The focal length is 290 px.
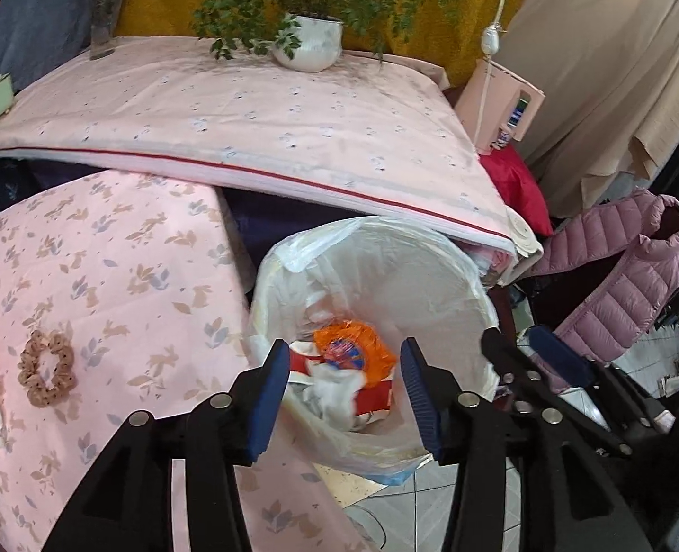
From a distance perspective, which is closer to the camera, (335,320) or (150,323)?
(150,323)

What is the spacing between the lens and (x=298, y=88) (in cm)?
46.4

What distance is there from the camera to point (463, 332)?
0.32 meters

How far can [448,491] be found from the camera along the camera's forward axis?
0.81 m

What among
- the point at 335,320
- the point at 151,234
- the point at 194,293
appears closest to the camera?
the point at 194,293

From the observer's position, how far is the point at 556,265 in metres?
0.64

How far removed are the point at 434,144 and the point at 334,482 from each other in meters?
0.60

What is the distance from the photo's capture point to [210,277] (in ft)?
0.83

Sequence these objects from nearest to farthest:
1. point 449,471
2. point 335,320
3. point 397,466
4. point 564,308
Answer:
point 397,466, point 335,320, point 564,308, point 449,471

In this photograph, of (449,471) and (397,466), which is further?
(449,471)

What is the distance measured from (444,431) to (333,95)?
571 mm

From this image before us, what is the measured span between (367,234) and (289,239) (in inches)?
3.78

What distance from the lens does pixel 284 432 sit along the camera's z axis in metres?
0.20

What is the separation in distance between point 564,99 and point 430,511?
58.52 inches

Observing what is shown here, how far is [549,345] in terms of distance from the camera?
15.0 centimetres

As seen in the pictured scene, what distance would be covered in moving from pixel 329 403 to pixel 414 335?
155mm

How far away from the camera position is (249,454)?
0.07m

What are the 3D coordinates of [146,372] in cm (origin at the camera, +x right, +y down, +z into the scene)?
(-15.7, 7.9, 18.9)

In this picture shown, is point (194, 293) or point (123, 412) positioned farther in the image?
point (194, 293)

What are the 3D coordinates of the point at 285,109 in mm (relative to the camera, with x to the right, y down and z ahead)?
(-89, -268, 409)

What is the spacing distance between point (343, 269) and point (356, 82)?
480 millimetres

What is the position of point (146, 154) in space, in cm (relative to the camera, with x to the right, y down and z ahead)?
(-24.7, -15.2, 28.7)

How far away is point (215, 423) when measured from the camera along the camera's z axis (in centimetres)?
6.8
